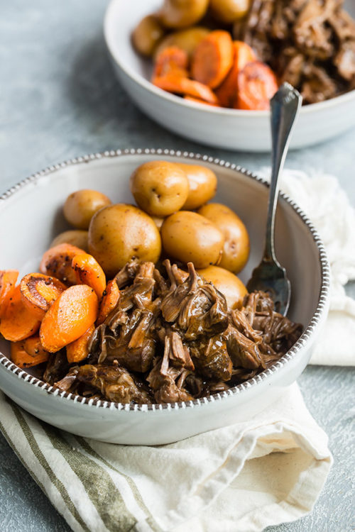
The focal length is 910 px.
Of the shredded beef pot roast near (173, 339) and the potato pile near (162, 225), the one in front from the camera's view is the shredded beef pot roast.
The segment joining the sliced carrot near (69, 317) and the potato pile near (162, 225) has a length of 11.0 cm.
As far as I can tell, the baby potato near (123, 237) is 58.0 cm from the camera.
The camera is separated from the metal fork by 63.3 cm.
A straight line from the shredded beef pot roast near (173, 339) to the metal fork near (280, 142) would be 18.6 cm long.
Along the camera's viewing axis, the sliced carrot near (69, 317) is 52.5 cm out.
From the viewpoint of this photo, the surface at (187, 129) is 76.3 cm away.
The z-distance from the camera to the surface at (208, 51) is 77.3 cm.
